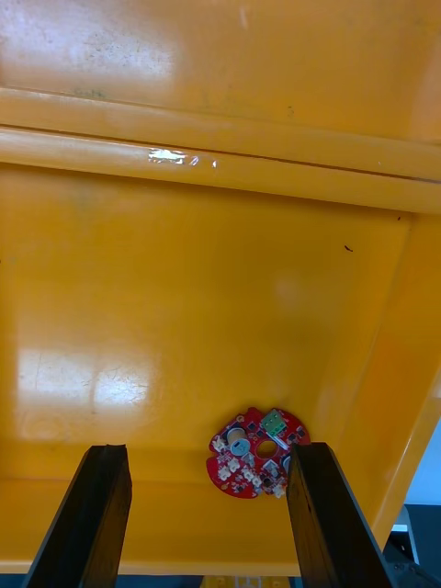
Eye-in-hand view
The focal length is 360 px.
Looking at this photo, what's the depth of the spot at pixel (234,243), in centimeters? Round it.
The camera sees the spot at pixel (234,243) at a depth of 25 centimeters.
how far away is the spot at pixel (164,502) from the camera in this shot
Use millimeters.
The distance between the lens and the spot at pixel (164,502) is 312 millimeters.
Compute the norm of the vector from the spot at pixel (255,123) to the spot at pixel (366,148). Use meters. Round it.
Measured in 3D, the distance from the spot at pixel (255,123) to the spot at pixel (366,148) is 0.05 meters.
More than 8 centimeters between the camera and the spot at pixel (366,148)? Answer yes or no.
yes
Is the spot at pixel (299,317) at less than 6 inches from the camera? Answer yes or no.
no
